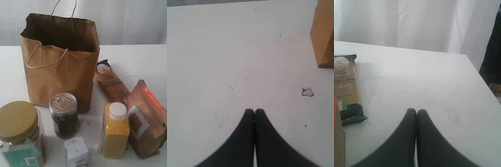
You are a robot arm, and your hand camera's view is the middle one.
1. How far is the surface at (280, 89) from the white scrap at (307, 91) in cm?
Close to 4.8 cm.
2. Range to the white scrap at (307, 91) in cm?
Somewhere near 30.6 cm.
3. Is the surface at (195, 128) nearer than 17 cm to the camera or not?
no
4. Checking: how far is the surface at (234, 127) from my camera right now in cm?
It's about 26.3 cm away.
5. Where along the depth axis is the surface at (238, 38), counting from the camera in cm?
That's 46.2 cm.
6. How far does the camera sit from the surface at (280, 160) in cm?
Close to 6.3 cm.
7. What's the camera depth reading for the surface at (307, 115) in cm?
Close to 27.1 cm.
